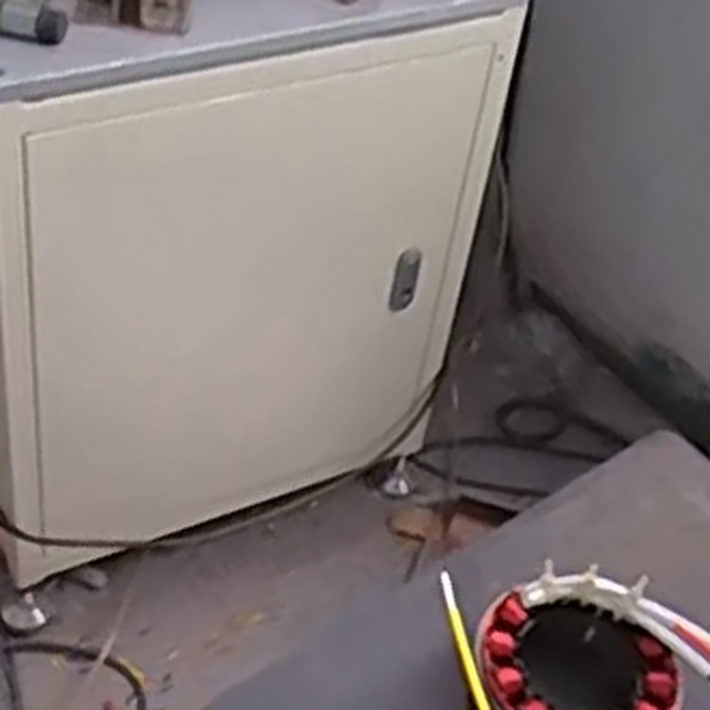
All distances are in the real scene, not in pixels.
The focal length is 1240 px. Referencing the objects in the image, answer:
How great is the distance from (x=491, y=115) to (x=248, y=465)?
0.487m

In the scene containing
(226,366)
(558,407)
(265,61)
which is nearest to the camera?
(265,61)

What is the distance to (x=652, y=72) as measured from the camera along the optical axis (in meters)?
1.829

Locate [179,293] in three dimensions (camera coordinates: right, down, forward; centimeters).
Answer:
(-17.6, -6.1, 123.2)

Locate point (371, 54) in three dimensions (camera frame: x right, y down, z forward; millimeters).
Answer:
(15, -276, 1124)

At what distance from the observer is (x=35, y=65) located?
3.128 ft

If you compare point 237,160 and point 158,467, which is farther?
point 158,467

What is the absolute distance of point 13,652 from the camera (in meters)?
1.411

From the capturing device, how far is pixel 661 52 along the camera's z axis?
1810 millimetres

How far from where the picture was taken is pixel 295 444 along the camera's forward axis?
144.6 centimetres

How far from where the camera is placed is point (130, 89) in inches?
39.70

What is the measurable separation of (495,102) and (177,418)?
477 mm

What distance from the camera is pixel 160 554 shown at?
4.841 feet

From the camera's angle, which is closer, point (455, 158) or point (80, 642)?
point (455, 158)

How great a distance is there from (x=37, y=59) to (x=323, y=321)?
0.492m

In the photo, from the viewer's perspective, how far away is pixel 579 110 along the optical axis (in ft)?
6.113

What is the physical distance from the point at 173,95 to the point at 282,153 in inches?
5.88

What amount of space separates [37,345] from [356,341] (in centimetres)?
36.9

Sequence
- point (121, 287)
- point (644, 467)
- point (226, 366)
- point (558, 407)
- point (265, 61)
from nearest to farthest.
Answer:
point (644, 467)
point (265, 61)
point (121, 287)
point (226, 366)
point (558, 407)

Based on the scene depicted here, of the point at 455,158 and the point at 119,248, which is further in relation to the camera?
the point at 455,158

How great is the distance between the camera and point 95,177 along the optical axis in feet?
3.502

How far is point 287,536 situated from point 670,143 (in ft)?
2.730

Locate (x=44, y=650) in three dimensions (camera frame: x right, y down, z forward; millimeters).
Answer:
(-356, 338, 1422)
